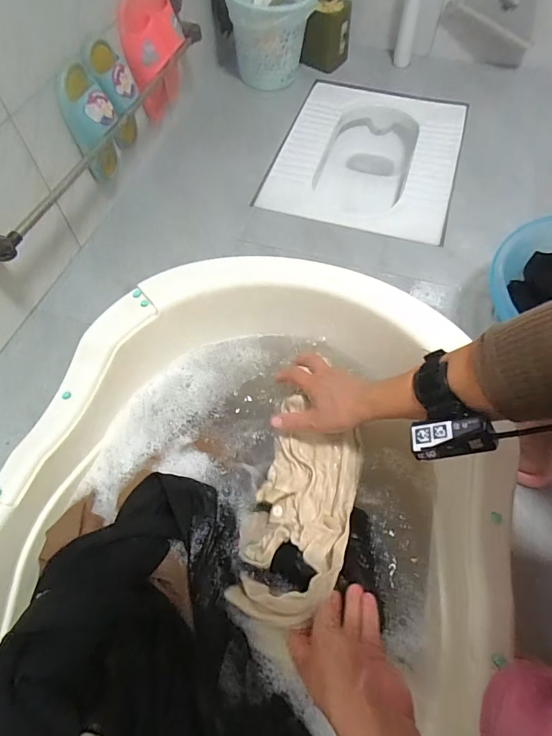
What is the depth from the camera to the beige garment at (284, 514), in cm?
49.2
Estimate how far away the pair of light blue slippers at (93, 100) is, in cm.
81.2
